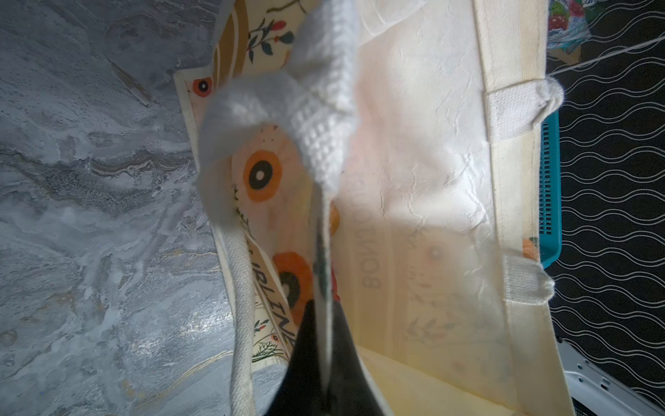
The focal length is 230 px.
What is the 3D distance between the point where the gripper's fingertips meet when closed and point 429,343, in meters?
0.215

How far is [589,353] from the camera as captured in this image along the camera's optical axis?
0.576m

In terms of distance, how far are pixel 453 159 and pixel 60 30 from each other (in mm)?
406

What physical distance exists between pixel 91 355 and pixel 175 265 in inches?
4.14

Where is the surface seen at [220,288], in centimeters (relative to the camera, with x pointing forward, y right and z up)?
(29.7, -13.6, -10.9)

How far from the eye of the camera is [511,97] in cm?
17.0

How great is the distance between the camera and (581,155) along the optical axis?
56.0cm

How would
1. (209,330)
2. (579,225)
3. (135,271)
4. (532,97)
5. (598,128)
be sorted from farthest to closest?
(579,225) → (598,128) → (209,330) → (135,271) → (532,97)

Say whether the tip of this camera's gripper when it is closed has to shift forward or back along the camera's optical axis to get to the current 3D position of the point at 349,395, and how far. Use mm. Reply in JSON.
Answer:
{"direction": "back", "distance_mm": 37}

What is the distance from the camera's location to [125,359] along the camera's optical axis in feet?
0.824

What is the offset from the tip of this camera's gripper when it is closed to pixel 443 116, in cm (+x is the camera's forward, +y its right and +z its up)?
(11.2, 10.4, 11.7)

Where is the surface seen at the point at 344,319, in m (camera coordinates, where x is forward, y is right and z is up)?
(0.077, 0.006, -0.038)

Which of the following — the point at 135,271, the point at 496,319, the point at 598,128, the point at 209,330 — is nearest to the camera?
the point at 496,319

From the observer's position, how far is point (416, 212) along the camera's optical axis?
26.5 centimetres

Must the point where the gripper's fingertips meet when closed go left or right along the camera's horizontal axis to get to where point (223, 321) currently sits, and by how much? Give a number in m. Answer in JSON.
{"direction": "left", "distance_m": 0.133}

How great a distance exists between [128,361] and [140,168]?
0.197 m

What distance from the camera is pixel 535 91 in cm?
16.2

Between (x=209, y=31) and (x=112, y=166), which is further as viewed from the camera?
(x=209, y=31)

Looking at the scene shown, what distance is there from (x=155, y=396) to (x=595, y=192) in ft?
2.944

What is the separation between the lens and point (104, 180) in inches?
9.62

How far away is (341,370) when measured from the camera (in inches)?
2.48

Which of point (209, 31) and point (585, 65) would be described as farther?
point (585, 65)

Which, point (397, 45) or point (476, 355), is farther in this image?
point (476, 355)

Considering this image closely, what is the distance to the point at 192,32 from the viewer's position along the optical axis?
0.285m

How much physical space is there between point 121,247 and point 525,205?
0.407 meters

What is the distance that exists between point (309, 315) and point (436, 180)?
0.693ft

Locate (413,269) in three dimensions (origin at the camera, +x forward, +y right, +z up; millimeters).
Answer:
(267, 99, -77)
